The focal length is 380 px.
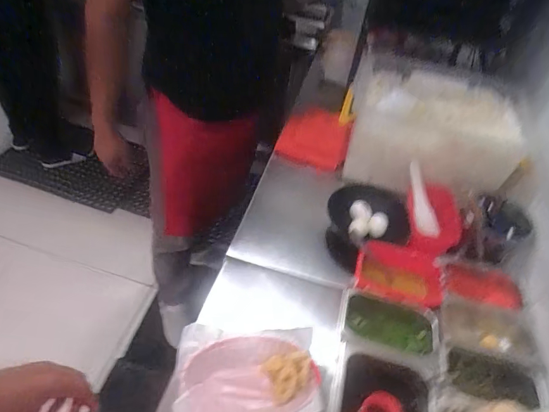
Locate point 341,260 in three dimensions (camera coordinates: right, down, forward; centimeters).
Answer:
(13.6, 11.0, 78.1)

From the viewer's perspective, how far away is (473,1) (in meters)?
1.11

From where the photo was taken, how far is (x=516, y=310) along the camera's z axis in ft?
2.44

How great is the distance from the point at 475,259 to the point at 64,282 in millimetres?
1688

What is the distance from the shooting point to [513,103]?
0.97m

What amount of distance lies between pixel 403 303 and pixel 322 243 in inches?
7.78

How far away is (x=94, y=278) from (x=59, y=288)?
0.606 ft

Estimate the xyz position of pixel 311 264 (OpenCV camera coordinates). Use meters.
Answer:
(0.076, 0.123, 0.803)

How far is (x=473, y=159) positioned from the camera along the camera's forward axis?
0.91 metres

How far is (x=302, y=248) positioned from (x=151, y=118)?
1.483ft

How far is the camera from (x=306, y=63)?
1397 millimetres

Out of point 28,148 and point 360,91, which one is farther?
point 28,148

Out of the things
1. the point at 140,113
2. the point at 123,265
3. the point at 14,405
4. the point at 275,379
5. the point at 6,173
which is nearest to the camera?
the point at 14,405

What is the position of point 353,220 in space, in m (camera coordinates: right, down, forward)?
(0.184, 0.033, 0.896)

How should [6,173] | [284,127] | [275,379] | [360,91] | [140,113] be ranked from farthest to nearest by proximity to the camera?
[6,173]
[284,127]
[360,91]
[140,113]
[275,379]

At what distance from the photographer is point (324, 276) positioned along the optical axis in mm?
790

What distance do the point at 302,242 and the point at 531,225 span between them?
44.9 cm

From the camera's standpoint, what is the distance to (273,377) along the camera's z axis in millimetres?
653

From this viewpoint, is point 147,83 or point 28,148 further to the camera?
point 28,148

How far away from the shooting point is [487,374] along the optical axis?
68.1 centimetres

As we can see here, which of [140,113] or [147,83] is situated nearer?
[147,83]

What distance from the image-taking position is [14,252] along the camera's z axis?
177.0 cm

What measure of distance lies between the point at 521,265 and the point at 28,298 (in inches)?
76.94
